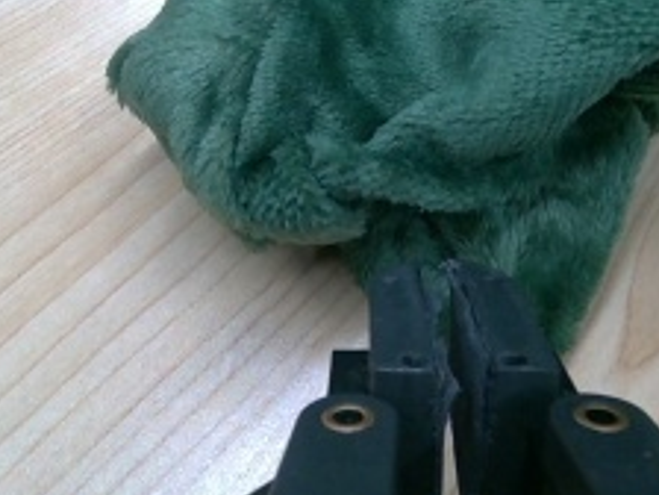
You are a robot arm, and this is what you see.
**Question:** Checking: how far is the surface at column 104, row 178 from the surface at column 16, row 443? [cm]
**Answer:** Looks like 6.7 cm.

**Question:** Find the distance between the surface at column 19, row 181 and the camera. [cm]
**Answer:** Its depth is about 16.7 cm.

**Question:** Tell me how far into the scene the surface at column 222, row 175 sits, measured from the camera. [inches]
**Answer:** Estimated at 4.4 in.

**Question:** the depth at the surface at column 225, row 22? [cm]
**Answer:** Depth: 12.1 cm.

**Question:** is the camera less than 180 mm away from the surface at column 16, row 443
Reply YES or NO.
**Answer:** YES

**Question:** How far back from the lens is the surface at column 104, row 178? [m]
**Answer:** About 0.167 m.

